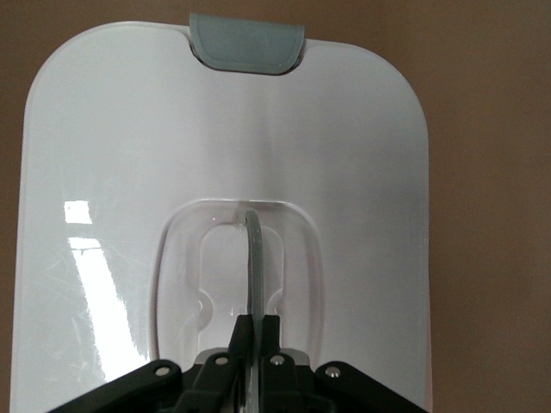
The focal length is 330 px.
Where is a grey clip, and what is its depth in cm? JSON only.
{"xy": [232, 45], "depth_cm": 19.9}
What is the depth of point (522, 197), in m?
0.387
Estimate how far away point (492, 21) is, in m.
0.380
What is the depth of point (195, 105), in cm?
19.5
